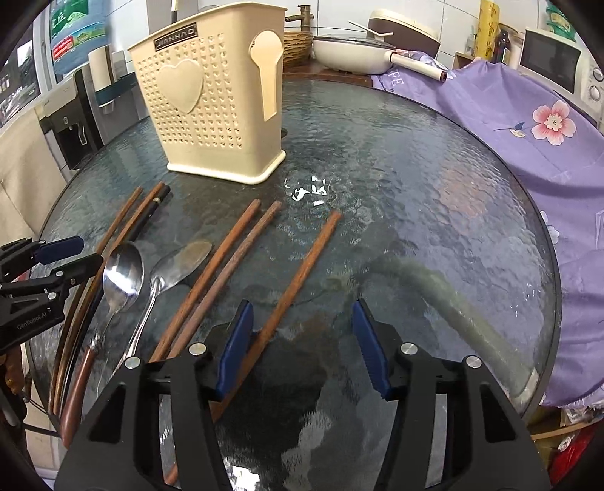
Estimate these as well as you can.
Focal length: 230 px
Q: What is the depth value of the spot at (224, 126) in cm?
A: 16.6 cm.
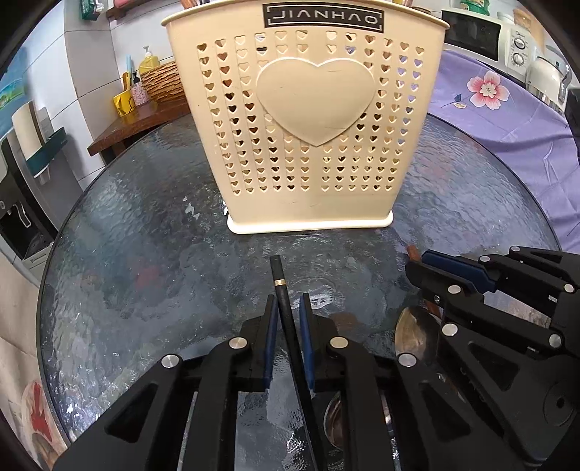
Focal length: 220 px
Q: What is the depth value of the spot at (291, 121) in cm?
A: 10.1 cm.
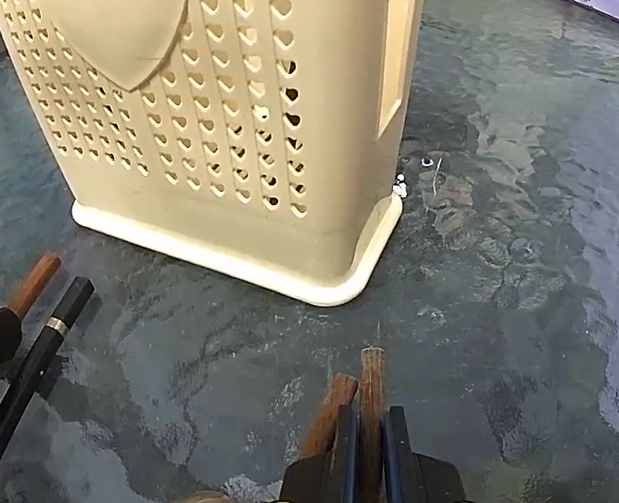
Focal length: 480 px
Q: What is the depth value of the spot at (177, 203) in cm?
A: 15.8 cm.
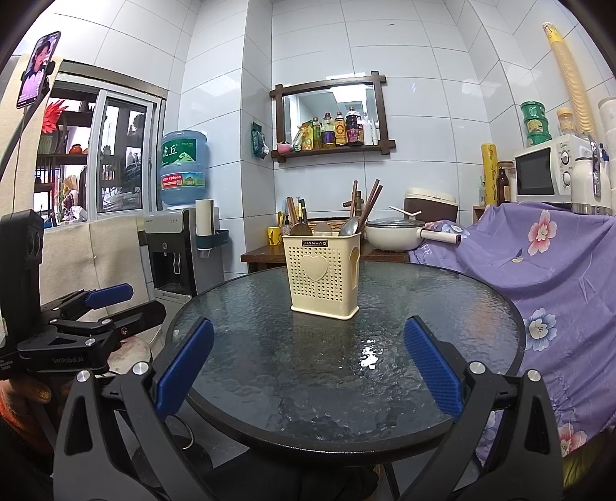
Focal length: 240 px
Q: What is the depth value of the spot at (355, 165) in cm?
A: 137.8 cm.
